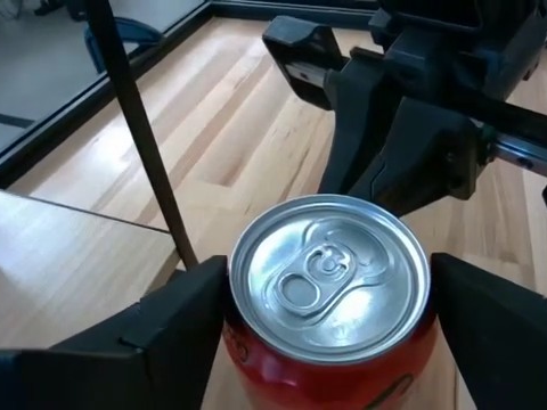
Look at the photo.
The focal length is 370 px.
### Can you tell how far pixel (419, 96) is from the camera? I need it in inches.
~5.8 inches.

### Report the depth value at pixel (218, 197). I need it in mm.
~297 millimeters.

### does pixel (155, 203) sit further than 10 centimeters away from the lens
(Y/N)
Y.

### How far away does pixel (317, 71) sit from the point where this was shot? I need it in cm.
~19.4 centimeters.

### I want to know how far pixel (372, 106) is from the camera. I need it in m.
~0.153 meters.

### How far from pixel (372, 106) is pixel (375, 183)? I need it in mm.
~34 millimeters.

